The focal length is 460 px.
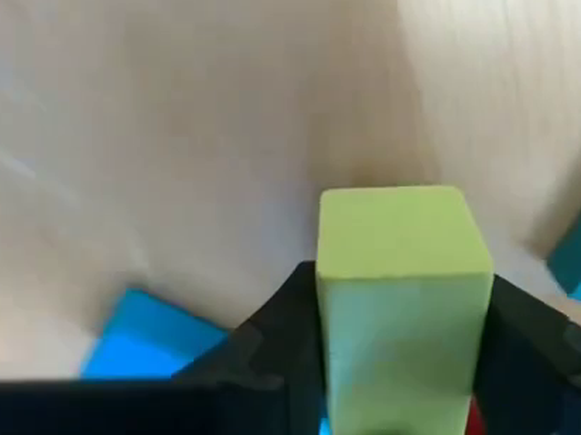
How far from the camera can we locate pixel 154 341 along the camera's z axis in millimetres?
125

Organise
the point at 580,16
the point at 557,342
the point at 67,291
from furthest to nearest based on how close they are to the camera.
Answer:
the point at 67,291 > the point at 580,16 > the point at 557,342

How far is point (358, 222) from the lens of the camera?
0.09 meters

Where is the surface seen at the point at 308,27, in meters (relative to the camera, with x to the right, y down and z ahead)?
(0.004, -0.038, 0.092)

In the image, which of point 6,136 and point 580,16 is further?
point 6,136

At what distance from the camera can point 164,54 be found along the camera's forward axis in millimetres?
98

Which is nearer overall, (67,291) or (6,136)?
(6,136)

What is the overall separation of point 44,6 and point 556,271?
0.425 ft

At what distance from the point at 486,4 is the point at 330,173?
0.05 m

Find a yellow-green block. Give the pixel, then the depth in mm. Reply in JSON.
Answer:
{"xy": [405, 307], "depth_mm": 77}

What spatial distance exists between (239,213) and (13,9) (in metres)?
0.06

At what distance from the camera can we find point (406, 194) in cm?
9.4

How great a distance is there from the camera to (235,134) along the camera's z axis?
0.345ft

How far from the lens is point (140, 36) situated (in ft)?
0.32

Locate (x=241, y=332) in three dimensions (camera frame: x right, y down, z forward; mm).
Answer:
(-7, 18, 73)

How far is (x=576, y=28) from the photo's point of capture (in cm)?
8.6

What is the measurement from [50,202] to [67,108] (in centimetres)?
2.5

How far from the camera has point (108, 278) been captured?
12.9 cm
